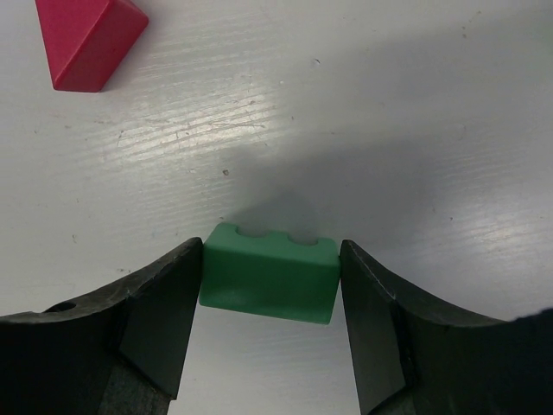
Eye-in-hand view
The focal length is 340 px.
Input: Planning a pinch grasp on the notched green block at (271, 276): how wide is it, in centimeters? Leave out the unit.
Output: 3.9
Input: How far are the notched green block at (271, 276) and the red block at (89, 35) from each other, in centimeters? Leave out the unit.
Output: 11.4
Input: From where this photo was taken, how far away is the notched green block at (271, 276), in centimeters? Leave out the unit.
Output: 14.2
